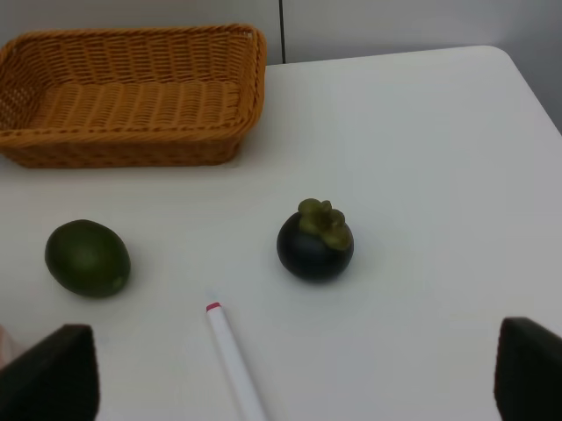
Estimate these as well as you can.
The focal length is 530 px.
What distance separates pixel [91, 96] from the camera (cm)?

62.7cm.

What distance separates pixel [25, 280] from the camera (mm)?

458mm.

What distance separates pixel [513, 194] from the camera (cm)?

48.7cm.

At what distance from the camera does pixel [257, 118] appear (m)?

0.493m.

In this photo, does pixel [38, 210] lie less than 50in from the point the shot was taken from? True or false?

True.

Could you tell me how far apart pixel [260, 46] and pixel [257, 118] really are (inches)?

4.0in.

